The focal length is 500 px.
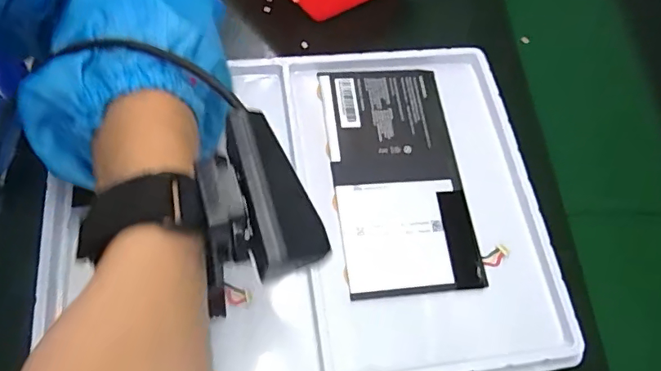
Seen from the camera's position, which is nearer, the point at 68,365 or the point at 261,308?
the point at 68,365

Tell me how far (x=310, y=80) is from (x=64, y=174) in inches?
7.40

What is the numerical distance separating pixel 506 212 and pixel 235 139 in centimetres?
21.7

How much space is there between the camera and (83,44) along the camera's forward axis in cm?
24.1

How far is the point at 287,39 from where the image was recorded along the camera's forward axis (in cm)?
43.7

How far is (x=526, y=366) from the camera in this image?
0.306m

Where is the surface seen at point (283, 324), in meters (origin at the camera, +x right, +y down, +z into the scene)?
(-0.028, 0.083, 0.301)

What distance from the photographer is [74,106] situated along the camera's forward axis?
0.793ft

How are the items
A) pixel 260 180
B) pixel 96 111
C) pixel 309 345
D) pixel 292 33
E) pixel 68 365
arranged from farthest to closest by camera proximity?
pixel 292 33, pixel 309 345, pixel 96 111, pixel 260 180, pixel 68 365

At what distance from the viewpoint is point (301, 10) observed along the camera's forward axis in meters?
0.422

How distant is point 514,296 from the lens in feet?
1.076

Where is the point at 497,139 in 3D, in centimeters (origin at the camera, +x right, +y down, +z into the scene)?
(12.4, -3.4, 37.7)

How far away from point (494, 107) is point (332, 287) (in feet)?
0.619

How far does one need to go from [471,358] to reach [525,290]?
6.1 centimetres

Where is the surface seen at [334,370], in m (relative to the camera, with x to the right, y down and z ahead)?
(0.002, 0.106, 0.290)

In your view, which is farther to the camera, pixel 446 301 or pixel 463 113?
pixel 463 113

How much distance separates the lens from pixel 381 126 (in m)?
0.370

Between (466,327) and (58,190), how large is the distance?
264 millimetres

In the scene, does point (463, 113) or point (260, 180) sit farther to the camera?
point (463, 113)

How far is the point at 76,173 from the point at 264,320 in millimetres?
134

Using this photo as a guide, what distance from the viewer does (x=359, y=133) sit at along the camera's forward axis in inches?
14.49

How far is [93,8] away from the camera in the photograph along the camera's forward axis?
9.85 inches

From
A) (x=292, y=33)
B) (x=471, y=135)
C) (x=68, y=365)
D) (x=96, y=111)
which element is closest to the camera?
(x=68, y=365)
